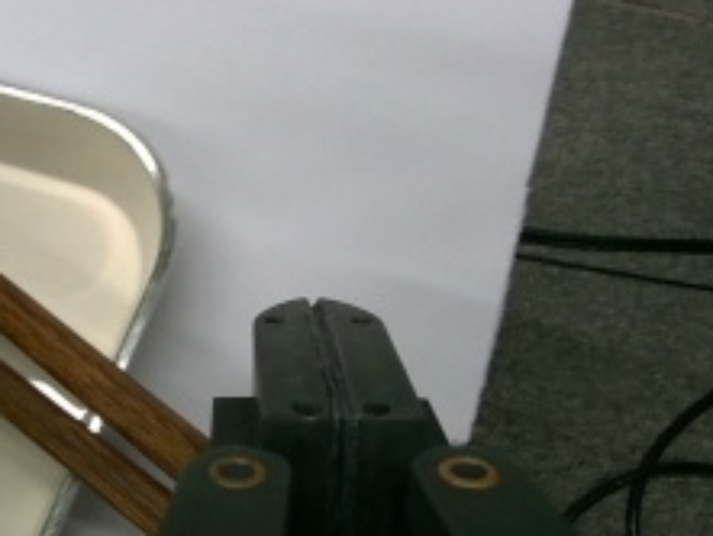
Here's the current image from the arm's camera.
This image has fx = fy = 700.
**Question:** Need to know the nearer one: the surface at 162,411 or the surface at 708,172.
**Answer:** surface at 162,411

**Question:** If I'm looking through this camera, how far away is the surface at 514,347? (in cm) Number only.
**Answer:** 80.7

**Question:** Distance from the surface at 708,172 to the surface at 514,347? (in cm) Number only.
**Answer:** 34.4

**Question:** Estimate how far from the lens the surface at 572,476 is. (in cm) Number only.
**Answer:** 75.1

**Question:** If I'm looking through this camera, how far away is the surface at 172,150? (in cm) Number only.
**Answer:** 14.9

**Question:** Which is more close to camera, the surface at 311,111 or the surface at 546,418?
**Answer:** surface at 311,111

